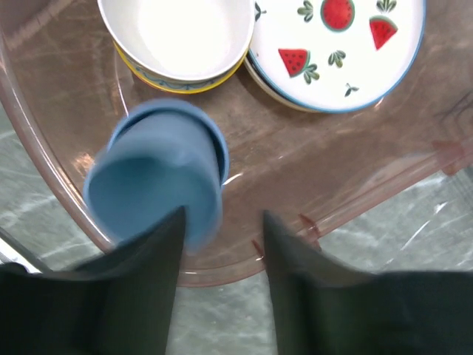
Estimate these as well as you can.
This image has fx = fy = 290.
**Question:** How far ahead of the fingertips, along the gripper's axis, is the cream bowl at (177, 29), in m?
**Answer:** Roughly 0.188 metres.

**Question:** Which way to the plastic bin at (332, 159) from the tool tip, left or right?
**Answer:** From what I can see, right.

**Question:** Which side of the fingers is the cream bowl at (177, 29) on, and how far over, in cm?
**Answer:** Roughly 4.9 centimetres left for the cream bowl at (177, 29).

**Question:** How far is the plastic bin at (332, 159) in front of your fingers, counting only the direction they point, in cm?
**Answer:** 18.1 centimetres.

